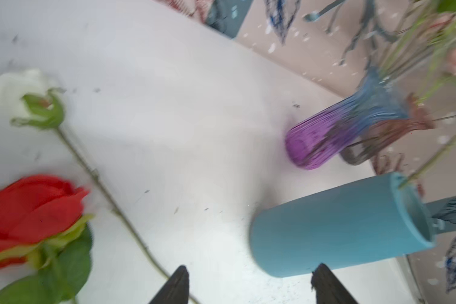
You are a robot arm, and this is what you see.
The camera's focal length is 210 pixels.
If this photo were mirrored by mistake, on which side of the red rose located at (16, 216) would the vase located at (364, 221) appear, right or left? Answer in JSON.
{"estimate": "left"}

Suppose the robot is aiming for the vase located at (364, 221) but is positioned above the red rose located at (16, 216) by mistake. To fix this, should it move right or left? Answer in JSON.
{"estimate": "right"}

